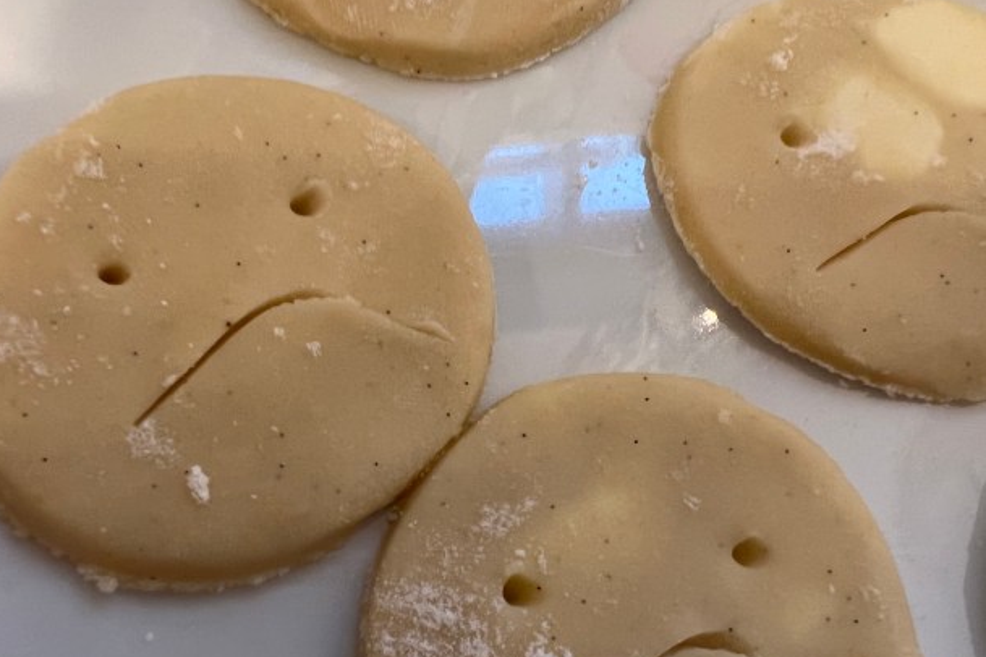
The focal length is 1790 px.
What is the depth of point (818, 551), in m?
0.23
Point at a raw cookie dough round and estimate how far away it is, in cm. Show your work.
Position in the image: (637, 602)
Endpoints: (369, 593), (909, 622)
Size in the image = sqrt((909 - 369)**2 + (622 - 593)**2) = 541 px
Physical size ~ 6.8 cm
Distance = focal length * physical size / size in the image = 1790 * 6.8 / 541 = 22.5 cm
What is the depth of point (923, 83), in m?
0.26
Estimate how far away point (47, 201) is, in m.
0.23
